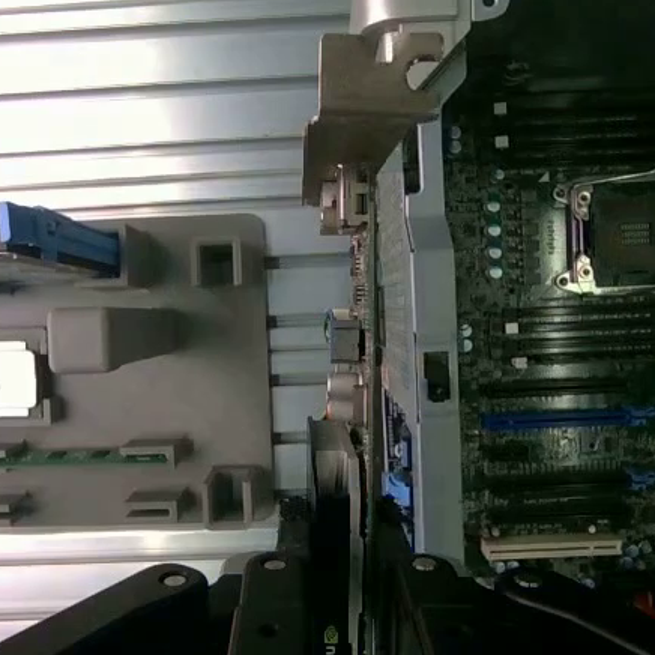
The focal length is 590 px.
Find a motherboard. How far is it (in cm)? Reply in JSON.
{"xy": [622, 217], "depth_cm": 37.2}
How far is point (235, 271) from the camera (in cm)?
35.8
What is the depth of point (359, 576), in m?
0.130
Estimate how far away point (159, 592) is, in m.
0.094
